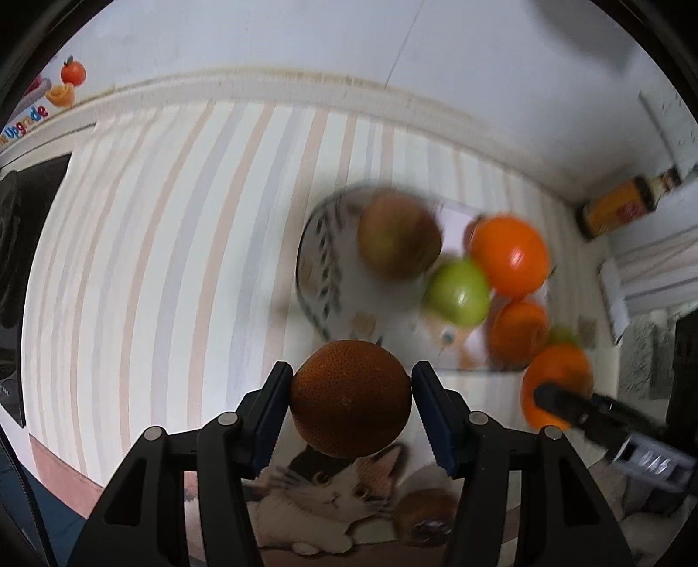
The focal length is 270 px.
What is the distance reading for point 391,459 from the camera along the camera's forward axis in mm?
207

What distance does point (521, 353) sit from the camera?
197 mm

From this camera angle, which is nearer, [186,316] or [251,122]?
[186,316]

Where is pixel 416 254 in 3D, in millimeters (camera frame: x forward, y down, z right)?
(182, -30, 46)

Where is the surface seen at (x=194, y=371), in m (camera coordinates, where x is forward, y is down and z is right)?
(0.187, 0.061, -0.128)

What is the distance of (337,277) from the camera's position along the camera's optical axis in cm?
21.6

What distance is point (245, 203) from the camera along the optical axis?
0.722 feet

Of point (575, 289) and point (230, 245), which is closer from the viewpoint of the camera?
point (230, 245)

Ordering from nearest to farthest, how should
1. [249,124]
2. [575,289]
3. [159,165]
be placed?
[159,165]
[249,124]
[575,289]

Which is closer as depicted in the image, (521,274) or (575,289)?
(521,274)

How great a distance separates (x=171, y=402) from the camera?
0.578 feet

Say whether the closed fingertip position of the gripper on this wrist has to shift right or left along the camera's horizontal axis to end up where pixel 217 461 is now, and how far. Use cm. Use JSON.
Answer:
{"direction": "left", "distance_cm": 3.3}

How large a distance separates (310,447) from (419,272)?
0.168 m

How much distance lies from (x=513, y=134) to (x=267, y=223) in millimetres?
324

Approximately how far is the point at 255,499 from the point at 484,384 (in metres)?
0.247

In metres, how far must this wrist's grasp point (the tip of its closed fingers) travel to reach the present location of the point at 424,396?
0.048

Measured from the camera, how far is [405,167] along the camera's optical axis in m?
0.264

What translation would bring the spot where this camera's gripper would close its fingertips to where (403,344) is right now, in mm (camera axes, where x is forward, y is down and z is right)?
(85, 5, 44)

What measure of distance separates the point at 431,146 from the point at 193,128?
285mm

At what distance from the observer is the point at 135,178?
0.197 metres

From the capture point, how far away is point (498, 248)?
0.633 feet

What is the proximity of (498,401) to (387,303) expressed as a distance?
16.8 centimetres

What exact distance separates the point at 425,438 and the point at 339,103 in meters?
0.364

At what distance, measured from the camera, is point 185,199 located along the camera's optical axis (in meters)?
0.208

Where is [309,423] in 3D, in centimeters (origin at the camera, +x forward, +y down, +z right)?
(9.2, 4.8, -1.6)

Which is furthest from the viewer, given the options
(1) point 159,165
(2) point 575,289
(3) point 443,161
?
(2) point 575,289

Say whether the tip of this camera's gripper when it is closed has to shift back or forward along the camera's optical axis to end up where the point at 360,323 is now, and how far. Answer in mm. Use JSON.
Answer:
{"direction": "forward", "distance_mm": 82}
